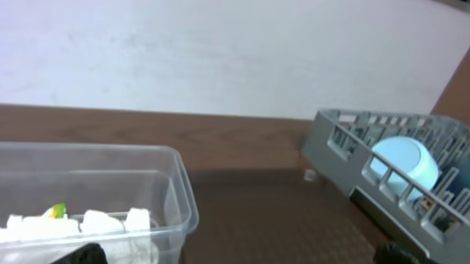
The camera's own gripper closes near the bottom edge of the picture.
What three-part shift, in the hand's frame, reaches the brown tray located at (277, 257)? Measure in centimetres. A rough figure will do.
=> Right: 5 cm / down: 20 cm / forward: 19 cm.
